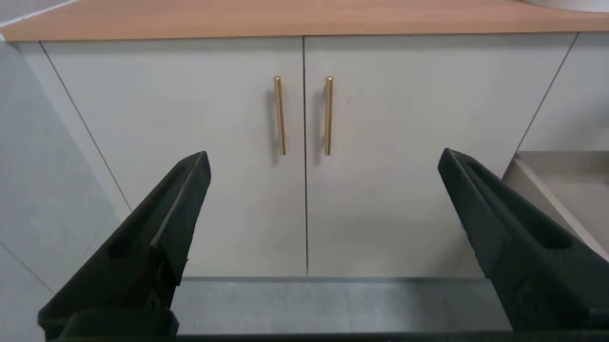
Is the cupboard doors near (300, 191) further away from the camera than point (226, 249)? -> no
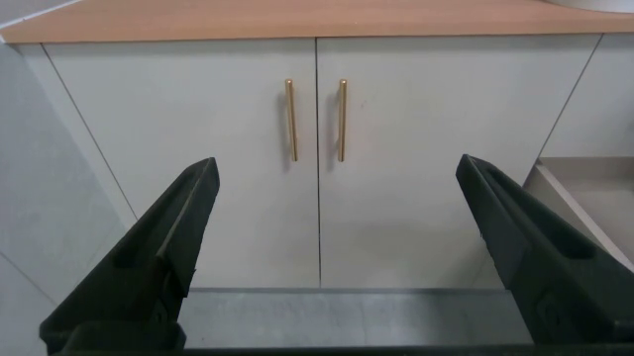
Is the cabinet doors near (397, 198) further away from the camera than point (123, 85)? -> yes
